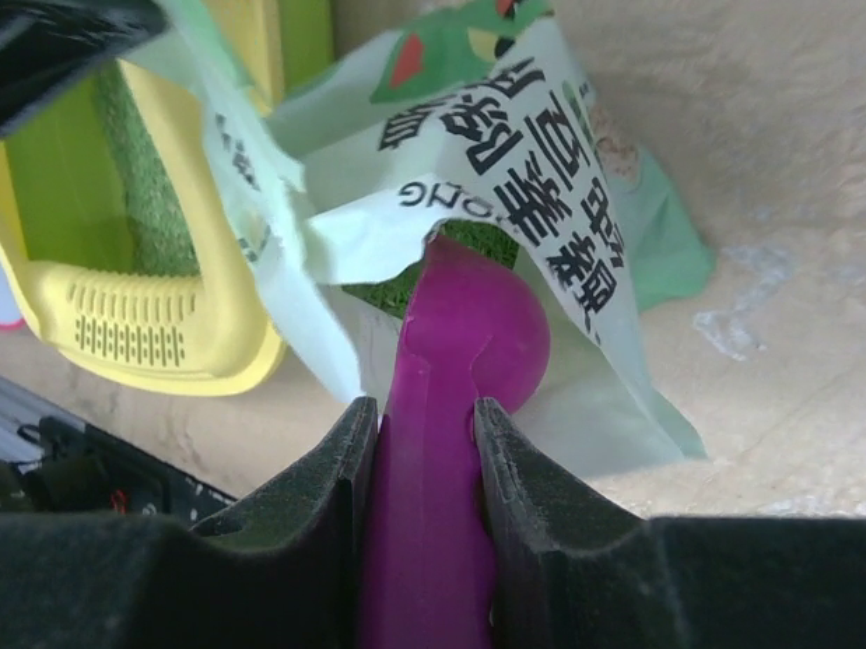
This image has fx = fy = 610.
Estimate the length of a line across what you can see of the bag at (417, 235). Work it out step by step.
Physical size ≈ 12.4 cm
Edges: (271, 316), (597, 137)
Size in the image = √((597 - 271)² + (316 - 137)²) = 372 px
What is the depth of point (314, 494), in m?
0.086
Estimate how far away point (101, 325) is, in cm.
42.0
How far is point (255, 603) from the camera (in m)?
0.050
